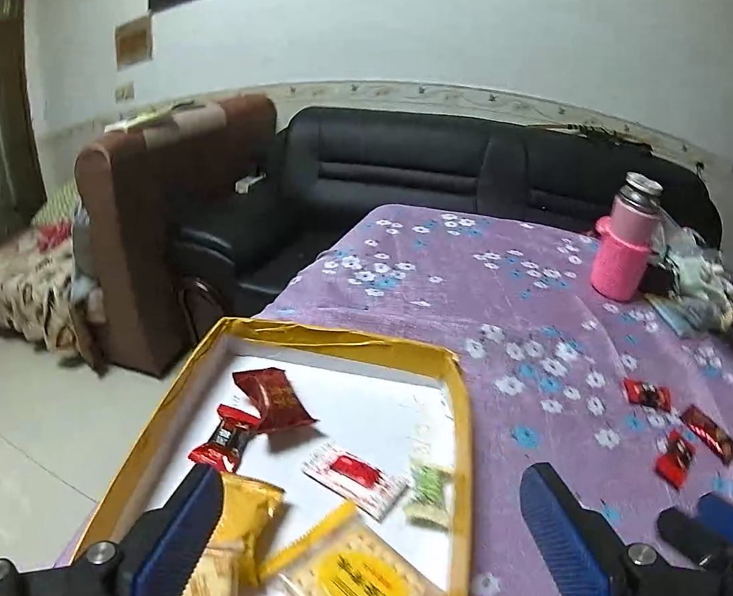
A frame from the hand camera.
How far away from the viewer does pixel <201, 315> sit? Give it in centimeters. 137.3 cm
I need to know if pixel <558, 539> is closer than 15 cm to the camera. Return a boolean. true
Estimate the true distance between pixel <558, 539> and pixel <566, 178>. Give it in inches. 59.7 in
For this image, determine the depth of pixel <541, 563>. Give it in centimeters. 21.8 cm
